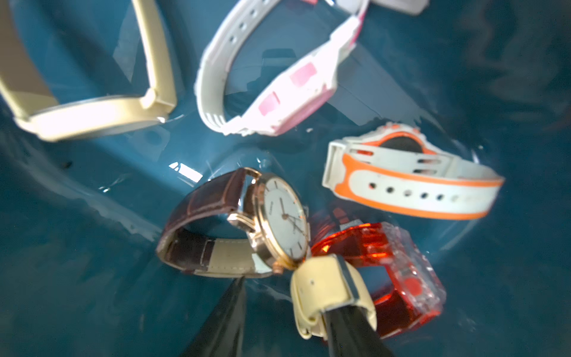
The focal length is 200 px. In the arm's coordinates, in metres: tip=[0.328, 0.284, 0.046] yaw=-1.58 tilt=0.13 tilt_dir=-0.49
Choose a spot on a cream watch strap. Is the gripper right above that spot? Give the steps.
Cream watch strap: at (324, 284)
Spot straight below the gripper: (281, 248)
Offset right in the image ≈ 0.013 m
Offset up in the image ≈ 0.024 m (as if seen from straight overhead; perspective puts the point's pixel below the landing spot)
Image right, in the arm's axes = (cos(yaw), sin(yaw)) = (cos(-1.58), sin(-1.58)) = (-0.009, -1.000)
Image up, in the arm's axes = (-sin(yaw), cos(yaw)) = (1.000, -0.009)
Move = offset right * image right + offset up * image up = 0.013 * (-0.009, -1.000) + 0.024 * (1.000, -0.009) = (0.024, -0.013) m
Goal = tip + move = (0.328, 0.284) + (0.024, -0.013) = (0.352, 0.271) m
Distance to move = sqrt(0.024^2 + (-0.013)^2) = 0.027 m
Lined up (within 0.02 m)? 0.027 >= 0.02, so no
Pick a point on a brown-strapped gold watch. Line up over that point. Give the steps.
Brown-strapped gold watch: at (246, 222)
Spot straight below the gripper: (281, 248)
Offset right in the image ≈ -0.014 m
Offset up in the image ≈ 0.041 m
Image right, in the arm's axes = (cos(yaw), sin(yaw)) = (cos(-1.58), sin(-1.58)) = (-0.009, -1.000)
Image up, in the arm's axes = (-sin(yaw), cos(yaw)) = (1.000, -0.009)
Move = offset right * image right + offset up * image up = -0.014 * (-0.009, -1.000) + 0.041 * (1.000, -0.009) = (0.041, 0.014) m
Goal = tip + move = (0.328, 0.284) + (0.041, 0.014) = (0.369, 0.298) m
Distance to move = sqrt(0.041^2 + 0.014^2) = 0.043 m
Lined up to begin with (within 0.02 m)? 0.043 >= 0.02, so no
